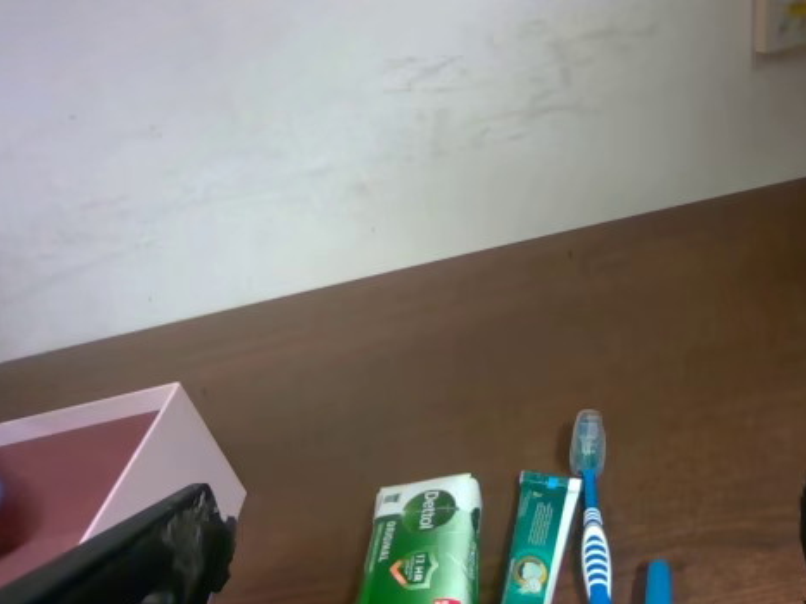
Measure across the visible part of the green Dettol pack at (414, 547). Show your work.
Physical size ~ 5.2 cm
Edges: (370, 546), (477, 550)
Apparent size = sqrt((477 - 370)**2 + (550 - 546)**2) = 107 px
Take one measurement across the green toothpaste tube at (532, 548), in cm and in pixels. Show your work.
Physical size ~ 2.4 cm
Edges: (511, 545), (563, 553)
Apparent size = sqrt((563 - 511)**2 + (553 - 545)**2) = 53 px
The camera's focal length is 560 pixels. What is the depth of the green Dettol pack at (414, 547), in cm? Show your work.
Distance = focal length * physical size / apparent size = 560 * 5.2 / 107 = 27.2 cm
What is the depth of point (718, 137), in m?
0.597
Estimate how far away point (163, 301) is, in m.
0.625
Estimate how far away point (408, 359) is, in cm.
46.5
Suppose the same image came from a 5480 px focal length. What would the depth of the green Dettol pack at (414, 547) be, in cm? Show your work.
Distance = focal length * physical size / apparent size = 5480 * 5.2 / 107 = 266.3 cm
